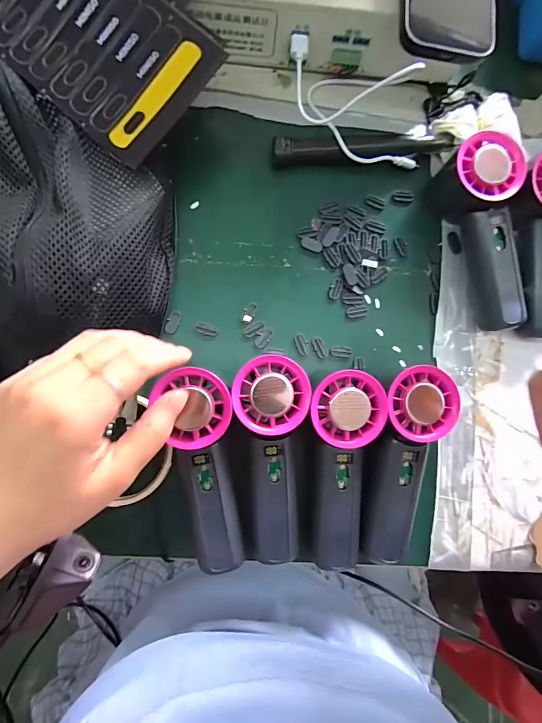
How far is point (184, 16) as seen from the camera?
27.0 centimetres

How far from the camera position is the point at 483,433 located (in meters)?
0.34

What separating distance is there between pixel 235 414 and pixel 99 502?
105 millimetres

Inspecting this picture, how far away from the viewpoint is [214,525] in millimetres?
275

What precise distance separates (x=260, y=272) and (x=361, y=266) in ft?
0.30

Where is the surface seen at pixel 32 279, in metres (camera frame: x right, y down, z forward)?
(-0.152, -0.052, 0.236)

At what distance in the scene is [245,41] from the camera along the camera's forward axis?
1.028 feet

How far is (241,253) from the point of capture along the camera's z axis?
1.071ft

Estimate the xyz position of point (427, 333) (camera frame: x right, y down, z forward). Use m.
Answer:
(0.143, -0.025, 0.339)

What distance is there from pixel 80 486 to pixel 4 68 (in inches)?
12.02

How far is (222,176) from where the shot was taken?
0.33 m

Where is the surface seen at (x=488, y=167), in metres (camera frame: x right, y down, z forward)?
(0.173, -0.154, 0.295)

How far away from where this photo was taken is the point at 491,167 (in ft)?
0.97

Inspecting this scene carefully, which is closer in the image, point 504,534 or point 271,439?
point 271,439

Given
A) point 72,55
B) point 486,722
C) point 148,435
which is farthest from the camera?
point 486,722

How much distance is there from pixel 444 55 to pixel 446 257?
152mm

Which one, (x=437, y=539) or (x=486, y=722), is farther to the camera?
(x=486, y=722)

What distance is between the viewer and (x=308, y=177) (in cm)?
33.7

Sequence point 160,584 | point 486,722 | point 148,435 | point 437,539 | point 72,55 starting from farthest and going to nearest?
point 486,722
point 160,584
point 437,539
point 72,55
point 148,435

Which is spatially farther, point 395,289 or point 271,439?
point 395,289

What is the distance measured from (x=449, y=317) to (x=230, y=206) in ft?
0.73

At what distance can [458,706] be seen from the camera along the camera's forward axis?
3.395 feet

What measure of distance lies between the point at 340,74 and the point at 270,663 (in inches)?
18.10
